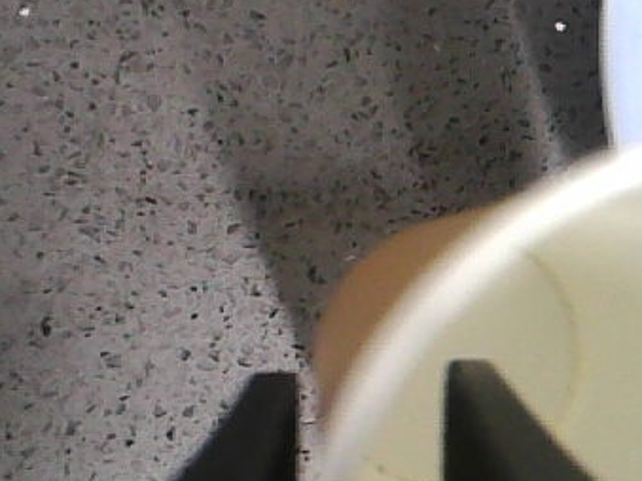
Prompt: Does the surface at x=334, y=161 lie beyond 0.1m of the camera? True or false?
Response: true

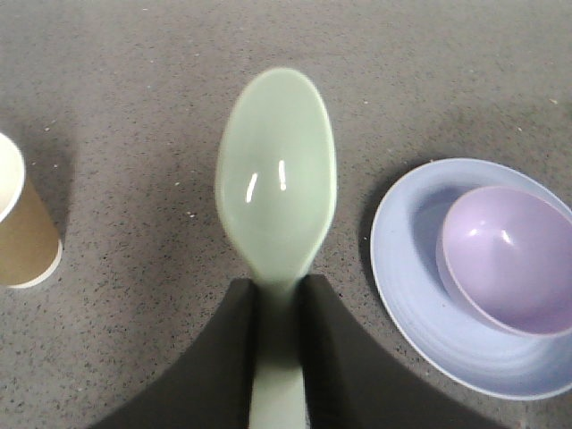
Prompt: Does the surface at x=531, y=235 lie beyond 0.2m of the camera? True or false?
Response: true

